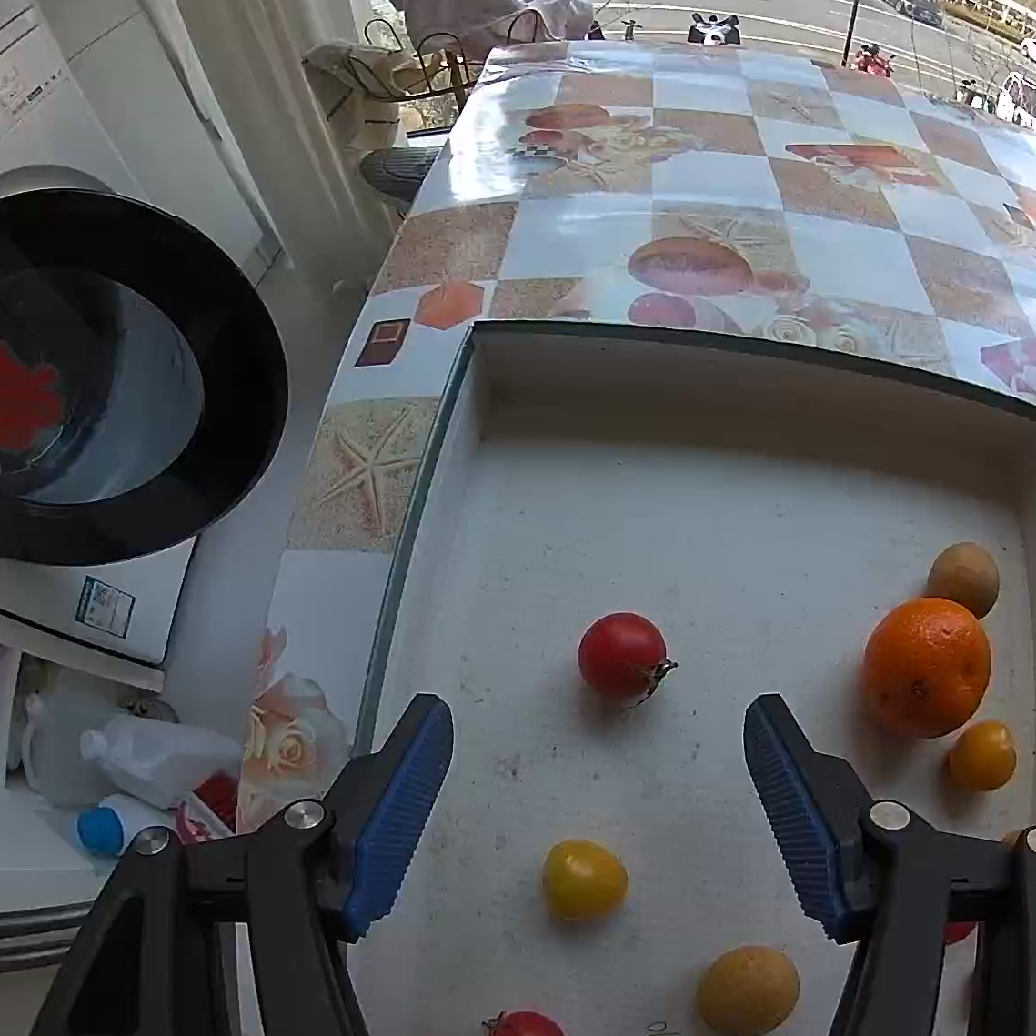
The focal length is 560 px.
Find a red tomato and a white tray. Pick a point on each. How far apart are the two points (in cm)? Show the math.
Red tomato: pixel (623, 654), depth ≈ 14.1 cm
White tray: pixel (739, 372), depth ≈ 16.9 cm
Gap across the image ≈ 9.2 cm
Depth gap = 16.9 − 14.1 = 2.8 cm
Straight-line distance = √(gap across the image² + depth gap²) = √(9.2² + 2.8²) = 9.6 cm
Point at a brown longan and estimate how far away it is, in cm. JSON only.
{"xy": [964, 578], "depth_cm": 14.2}
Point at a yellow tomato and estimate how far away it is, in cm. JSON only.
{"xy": [582, 879], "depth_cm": 12.2}
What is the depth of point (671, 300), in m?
0.210
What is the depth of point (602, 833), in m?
0.142
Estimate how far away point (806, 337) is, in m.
0.201
